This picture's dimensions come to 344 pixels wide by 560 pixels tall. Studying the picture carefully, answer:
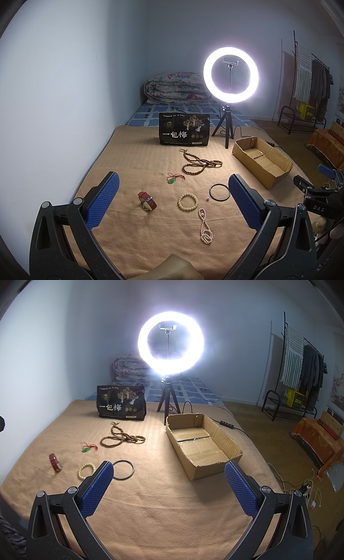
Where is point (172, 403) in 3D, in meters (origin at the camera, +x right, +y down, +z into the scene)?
(0.005, -0.097, 0.778)

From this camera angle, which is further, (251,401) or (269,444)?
(251,401)

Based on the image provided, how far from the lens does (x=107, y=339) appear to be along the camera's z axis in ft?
3.218

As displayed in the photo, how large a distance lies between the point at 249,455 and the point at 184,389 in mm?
808

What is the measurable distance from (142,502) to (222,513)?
0.188 metres

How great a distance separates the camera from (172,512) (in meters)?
0.240

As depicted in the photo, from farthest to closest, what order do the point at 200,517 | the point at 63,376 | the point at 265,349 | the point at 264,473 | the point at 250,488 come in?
the point at 265,349, the point at 63,376, the point at 264,473, the point at 200,517, the point at 250,488

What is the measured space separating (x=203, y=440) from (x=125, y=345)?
1554mm

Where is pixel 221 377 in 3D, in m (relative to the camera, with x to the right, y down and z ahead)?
(0.710, -0.626, 1.754)

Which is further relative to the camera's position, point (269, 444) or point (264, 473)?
point (269, 444)

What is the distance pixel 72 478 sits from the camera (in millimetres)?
268

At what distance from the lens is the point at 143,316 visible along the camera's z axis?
1.252 meters

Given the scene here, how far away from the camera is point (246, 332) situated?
1.391m

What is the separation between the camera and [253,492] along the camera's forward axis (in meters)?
0.061

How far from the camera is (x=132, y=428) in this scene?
51.9 cm

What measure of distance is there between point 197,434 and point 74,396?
788 millimetres

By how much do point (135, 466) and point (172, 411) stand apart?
390 mm

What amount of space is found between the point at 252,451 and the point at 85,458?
23.69 inches

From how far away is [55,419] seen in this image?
504 mm

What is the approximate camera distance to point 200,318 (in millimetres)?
1350

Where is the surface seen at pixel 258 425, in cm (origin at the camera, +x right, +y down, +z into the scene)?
(105.4, 5.5, 135.5)

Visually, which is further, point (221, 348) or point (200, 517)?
point (221, 348)

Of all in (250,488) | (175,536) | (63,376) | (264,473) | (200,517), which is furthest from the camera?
(63,376)
